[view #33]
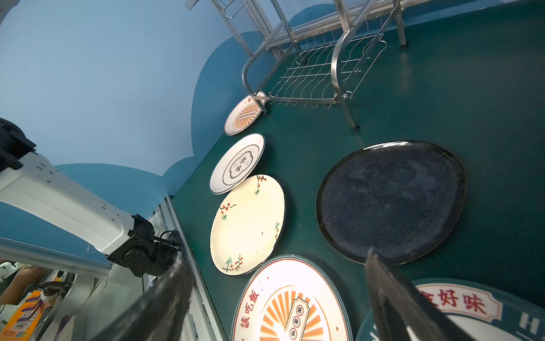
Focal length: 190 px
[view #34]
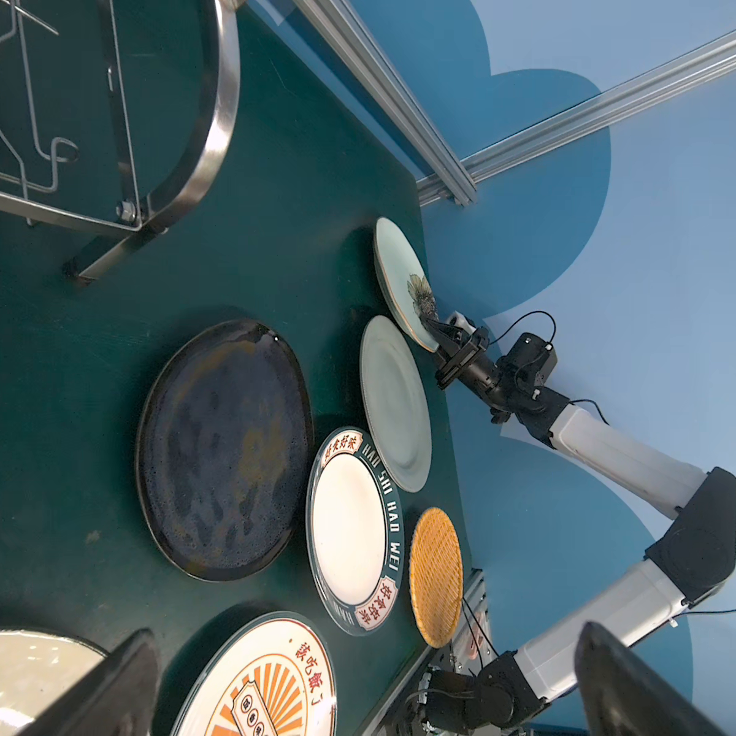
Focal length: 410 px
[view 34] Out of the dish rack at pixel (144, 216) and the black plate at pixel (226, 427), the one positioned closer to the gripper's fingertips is the dish rack.
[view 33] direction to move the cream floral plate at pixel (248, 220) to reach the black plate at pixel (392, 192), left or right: right
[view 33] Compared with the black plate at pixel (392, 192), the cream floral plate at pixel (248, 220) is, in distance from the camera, farther.
